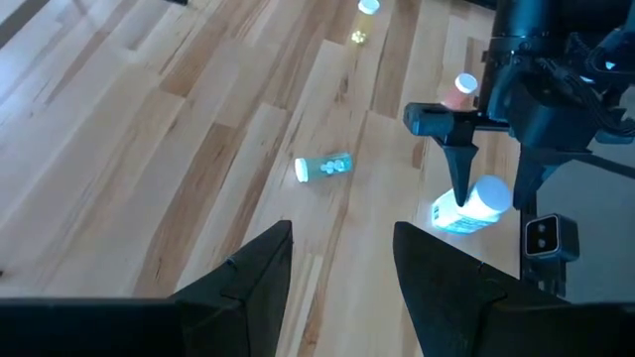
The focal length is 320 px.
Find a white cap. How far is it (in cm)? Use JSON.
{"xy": [466, 83], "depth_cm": 40.2}
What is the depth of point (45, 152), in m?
0.35
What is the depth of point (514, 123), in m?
0.26
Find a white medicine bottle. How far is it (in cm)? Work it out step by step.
Pixel: (457, 219)
Opposite edges: (433, 223), (509, 191)
Apparent size = √((509 - 433)² + (223 - 191)²) = 82 px
Real size ≈ 9.1 cm
Depth = focal length × real size / apparent size = 320 × 9.1 / 82 = 35.5 cm
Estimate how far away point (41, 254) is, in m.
0.31
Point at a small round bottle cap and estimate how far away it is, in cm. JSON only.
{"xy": [301, 163], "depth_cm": 36.8}
